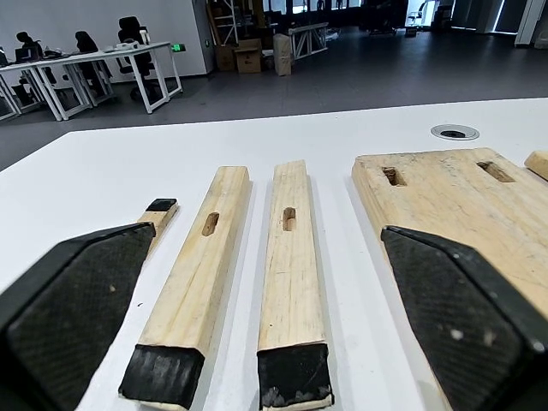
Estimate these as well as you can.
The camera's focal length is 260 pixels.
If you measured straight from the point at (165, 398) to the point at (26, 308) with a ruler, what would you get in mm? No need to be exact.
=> Straight line: 89 millimeters.
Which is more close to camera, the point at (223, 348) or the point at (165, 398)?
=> It's the point at (165, 398).
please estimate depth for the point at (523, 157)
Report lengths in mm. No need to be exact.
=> Looks like 297 millimeters.
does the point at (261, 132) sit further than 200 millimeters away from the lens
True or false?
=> True.
